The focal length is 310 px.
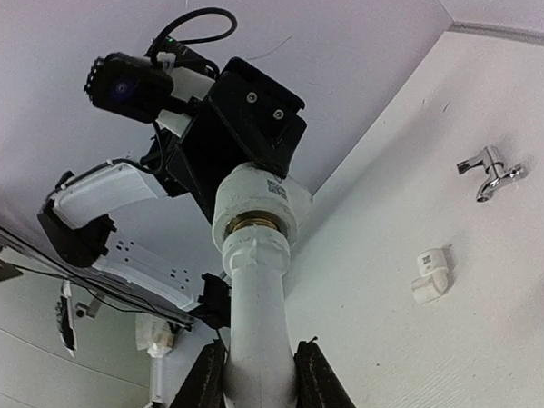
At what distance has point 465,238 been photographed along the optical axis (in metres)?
0.359

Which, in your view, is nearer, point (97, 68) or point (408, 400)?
point (97, 68)

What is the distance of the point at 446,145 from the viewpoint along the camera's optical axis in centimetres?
45.2

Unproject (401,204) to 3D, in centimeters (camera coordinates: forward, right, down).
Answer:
(48.1, 21.2, 0.0)

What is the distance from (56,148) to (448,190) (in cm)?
73.2

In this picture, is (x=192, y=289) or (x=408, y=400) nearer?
(x=408, y=400)

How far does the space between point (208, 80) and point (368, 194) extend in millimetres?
393

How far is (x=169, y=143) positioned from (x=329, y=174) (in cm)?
47.1

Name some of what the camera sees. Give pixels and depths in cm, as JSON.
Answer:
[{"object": "small white fitting", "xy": [431, 273], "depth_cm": 34.6}, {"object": "silver metal faucet", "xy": [489, 173], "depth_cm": 34.7}]

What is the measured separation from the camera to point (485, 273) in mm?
314

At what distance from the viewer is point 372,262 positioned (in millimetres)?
476

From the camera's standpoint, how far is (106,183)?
0.347 m

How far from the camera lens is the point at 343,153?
27.38 inches

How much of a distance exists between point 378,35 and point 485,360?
23.92 inches

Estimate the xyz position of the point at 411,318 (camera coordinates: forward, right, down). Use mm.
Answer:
(370, 187, 151)

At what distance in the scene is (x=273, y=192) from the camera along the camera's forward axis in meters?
0.137

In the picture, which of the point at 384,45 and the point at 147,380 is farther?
the point at 147,380

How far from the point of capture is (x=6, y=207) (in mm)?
572
